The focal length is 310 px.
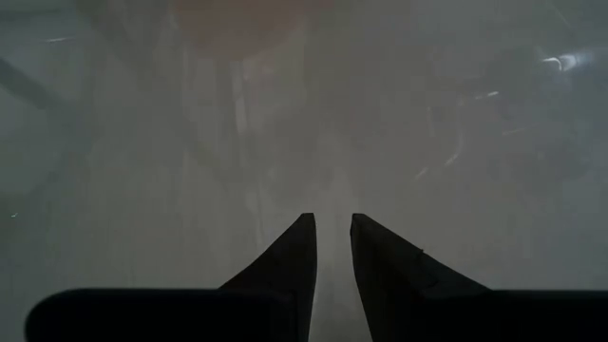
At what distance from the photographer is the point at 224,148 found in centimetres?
17.4

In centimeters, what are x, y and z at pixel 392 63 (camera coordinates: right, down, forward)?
(5.3, -6.7, 18.9)

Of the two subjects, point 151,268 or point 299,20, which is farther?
point 299,20

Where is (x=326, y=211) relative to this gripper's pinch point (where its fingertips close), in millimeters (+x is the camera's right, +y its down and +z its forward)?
(-1, 0, 37)

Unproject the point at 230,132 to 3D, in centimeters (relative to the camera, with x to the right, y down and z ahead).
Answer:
(-4.4, -2.3, 17.9)

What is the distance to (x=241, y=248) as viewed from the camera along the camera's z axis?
0.14 m

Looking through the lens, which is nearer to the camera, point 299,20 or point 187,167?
point 187,167

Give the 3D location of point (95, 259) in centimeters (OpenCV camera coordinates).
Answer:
(-10.4, 4.3, 15.1)

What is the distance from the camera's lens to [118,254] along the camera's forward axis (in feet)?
0.49

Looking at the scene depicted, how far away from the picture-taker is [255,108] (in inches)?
7.31

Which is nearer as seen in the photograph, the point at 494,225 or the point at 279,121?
the point at 494,225

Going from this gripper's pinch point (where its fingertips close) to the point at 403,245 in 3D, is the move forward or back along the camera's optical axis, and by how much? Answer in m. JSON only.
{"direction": "back", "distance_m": 0.030}

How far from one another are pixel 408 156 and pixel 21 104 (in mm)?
267

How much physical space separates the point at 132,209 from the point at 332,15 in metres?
0.18

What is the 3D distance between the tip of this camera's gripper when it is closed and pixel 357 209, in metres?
0.04

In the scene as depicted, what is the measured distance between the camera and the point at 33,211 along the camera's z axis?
0.17 metres

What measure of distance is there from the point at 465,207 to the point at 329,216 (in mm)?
61

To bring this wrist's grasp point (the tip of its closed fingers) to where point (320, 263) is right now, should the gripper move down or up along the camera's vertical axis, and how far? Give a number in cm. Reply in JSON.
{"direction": "down", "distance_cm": 2.1}

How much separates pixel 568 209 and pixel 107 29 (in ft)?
1.09

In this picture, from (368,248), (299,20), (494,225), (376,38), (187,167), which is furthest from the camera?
(299,20)

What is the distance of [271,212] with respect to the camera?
5.90 inches

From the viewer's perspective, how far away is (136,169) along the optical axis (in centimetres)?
17.5

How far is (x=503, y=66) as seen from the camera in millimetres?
176

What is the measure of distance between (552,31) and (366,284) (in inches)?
7.88

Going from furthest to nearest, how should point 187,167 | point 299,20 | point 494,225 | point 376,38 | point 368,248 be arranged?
point 299,20 → point 376,38 → point 187,167 → point 494,225 → point 368,248

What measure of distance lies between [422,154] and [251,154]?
0.293ft

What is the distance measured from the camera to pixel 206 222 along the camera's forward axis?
152 mm
